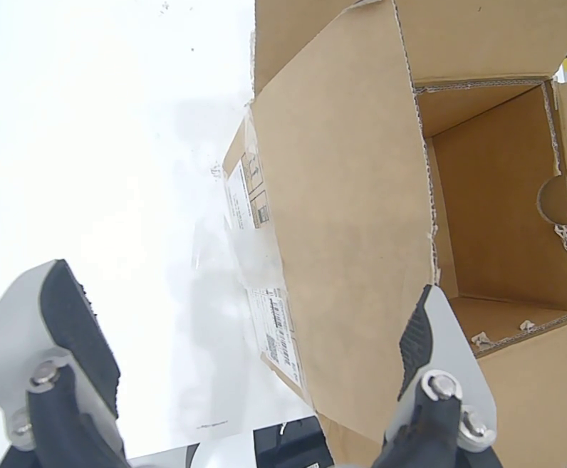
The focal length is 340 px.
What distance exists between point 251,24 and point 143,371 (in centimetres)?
43.3

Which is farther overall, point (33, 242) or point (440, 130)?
point (440, 130)

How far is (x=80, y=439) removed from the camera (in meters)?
0.062

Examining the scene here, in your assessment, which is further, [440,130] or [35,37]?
[440,130]

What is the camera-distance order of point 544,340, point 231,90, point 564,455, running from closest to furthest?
point 564,455 → point 544,340 → point 231,90

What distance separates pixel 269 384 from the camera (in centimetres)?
40.1

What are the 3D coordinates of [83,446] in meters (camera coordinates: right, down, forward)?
(-0.041, 0.044, 0.061)

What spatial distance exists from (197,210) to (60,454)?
34.6cm

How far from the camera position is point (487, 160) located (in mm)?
423

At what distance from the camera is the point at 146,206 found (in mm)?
375

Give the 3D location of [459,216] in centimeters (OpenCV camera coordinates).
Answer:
(23.3, -2.3, 47.5)

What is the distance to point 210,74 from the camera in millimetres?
413

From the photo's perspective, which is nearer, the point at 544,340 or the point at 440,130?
the point at 544,340

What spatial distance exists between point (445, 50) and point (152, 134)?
294 millimetres

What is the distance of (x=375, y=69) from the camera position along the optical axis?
0.514 ft

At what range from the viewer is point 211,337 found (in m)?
0.385

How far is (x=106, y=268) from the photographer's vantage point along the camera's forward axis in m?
0.354

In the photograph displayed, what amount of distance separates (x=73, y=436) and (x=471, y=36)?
0.362m

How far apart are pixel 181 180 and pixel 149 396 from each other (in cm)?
25.0

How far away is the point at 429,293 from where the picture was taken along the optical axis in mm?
118

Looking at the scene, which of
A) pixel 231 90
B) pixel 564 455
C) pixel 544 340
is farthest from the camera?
pixel 231 90

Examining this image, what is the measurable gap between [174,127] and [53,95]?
5.16 inches

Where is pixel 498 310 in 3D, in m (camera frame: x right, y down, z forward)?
(0.250, 0.089, 0.404)
